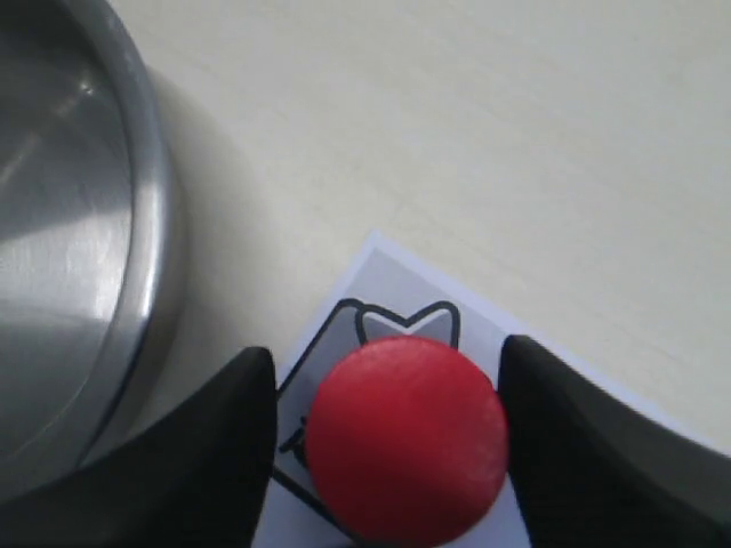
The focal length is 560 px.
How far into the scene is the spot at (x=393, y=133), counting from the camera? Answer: Around 0.165 m.
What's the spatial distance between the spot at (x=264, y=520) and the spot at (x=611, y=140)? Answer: Around 0.138 m.
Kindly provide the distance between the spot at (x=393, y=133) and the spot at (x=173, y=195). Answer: Around 0.068 m.
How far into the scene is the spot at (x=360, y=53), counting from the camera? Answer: Around 0.172 m.
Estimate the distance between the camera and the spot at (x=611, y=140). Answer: Around 0.159 m.
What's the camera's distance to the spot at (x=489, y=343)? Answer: Around 0.149 m.
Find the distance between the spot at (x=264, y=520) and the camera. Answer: Around 0.144 m.
